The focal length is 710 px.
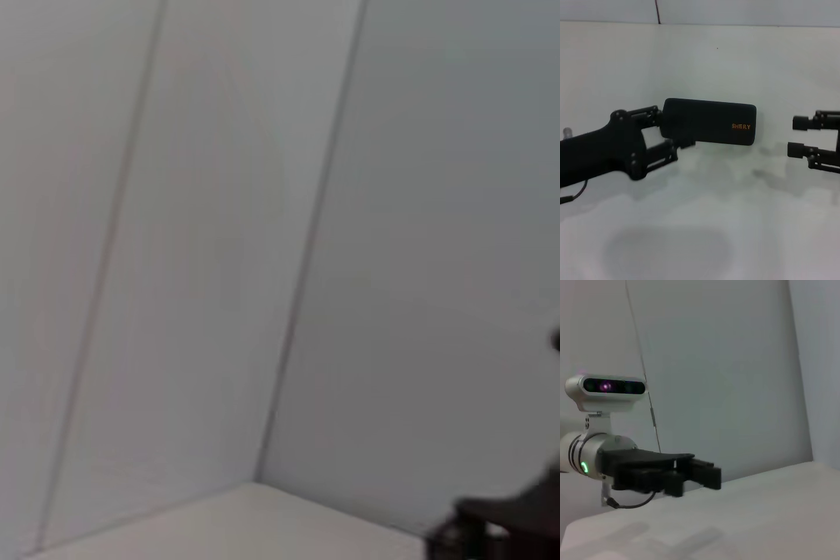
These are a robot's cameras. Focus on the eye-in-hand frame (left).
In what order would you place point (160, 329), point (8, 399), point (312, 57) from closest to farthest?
point (8, 399) → point (160, 329) → point (312, 57)

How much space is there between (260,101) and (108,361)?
342 mm

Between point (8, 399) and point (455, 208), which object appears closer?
point (8, 399)

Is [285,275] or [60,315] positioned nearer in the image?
[60,315]

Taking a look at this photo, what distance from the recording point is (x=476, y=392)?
891 mm

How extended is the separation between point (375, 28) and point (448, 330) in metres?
0.424

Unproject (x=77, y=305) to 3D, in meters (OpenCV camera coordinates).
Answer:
(-0.170, 0.022, 0.609)

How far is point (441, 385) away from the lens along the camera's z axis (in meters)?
0.909

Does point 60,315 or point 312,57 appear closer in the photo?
point 60,315

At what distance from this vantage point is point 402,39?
3.154 ft

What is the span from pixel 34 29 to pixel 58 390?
285 mm

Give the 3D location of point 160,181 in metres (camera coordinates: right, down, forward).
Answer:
(-0.112, -0.093, 0.675)

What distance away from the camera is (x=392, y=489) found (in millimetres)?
919

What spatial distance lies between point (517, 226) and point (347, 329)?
0.259 meters

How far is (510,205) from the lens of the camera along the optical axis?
895mm

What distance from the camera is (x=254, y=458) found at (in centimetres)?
97.0

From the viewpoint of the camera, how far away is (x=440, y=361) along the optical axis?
0.913 metres

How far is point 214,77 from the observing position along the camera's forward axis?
2.365 ft

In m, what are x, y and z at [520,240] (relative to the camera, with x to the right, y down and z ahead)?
(0.302, -0.051, 0.888)

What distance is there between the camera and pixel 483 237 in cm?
90.6

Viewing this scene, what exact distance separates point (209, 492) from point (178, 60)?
508 millimetres

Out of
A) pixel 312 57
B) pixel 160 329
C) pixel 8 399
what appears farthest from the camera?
pixel 312 57

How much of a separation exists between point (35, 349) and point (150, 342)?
152mm
